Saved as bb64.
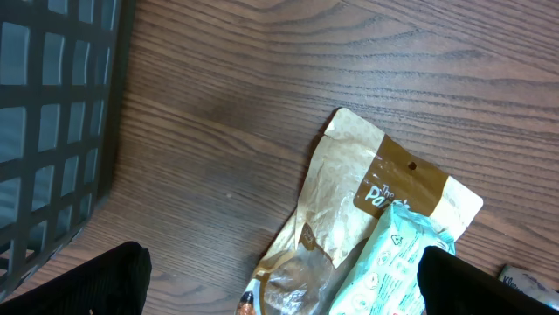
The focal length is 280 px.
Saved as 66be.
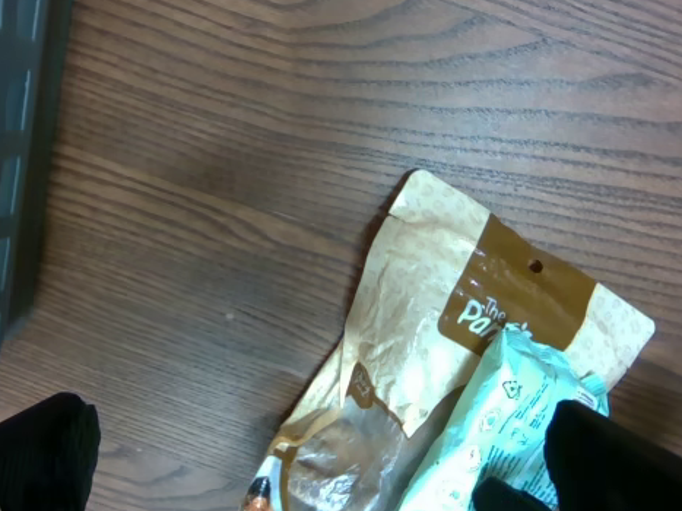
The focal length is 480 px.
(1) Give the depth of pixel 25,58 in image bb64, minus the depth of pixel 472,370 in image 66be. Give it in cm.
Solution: -9.7
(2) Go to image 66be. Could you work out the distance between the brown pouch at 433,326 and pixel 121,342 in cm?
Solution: 17.2
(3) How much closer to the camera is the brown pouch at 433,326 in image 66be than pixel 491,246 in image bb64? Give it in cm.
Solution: 3.4
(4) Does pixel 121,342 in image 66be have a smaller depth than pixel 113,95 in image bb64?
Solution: no
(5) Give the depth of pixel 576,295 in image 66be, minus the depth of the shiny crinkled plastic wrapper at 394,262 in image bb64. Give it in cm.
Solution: 3.2
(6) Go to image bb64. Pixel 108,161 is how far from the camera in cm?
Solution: 24.6
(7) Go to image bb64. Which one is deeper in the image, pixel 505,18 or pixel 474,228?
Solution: pixel 474,228
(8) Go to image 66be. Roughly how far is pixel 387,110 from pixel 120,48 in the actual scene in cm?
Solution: 13.6
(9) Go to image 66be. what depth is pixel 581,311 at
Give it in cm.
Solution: 24.5
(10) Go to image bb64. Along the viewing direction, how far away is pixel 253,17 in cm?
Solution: 22.5
